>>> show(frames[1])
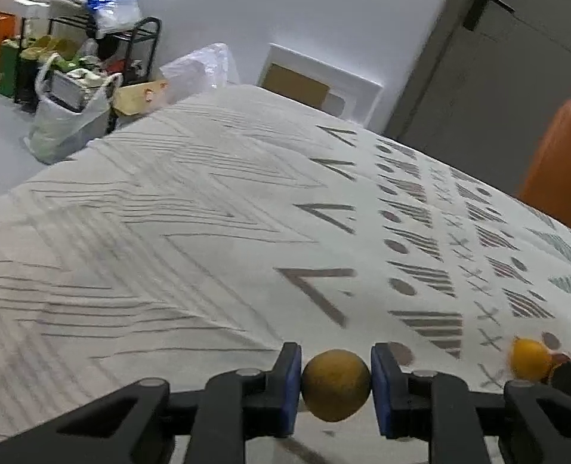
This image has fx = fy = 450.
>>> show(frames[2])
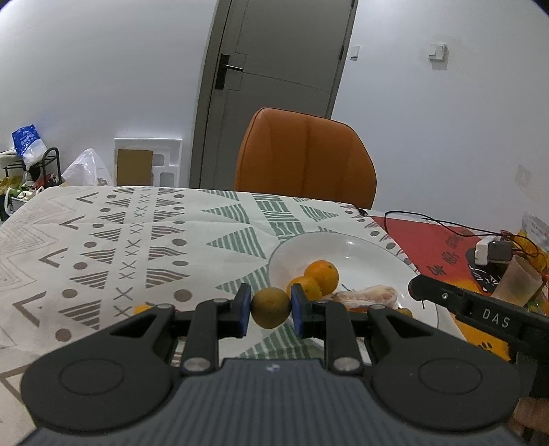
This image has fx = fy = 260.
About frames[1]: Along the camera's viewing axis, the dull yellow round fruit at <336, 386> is 12.3 cm out.
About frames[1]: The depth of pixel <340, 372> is 12.5 cm.
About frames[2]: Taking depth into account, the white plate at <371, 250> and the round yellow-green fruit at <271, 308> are 25.8 cm apart.
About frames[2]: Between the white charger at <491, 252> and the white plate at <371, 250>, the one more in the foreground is the white plate.
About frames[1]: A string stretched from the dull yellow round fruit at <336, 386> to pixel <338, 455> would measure 6.3 cm.
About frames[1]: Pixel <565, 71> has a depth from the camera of 138.8 cm.
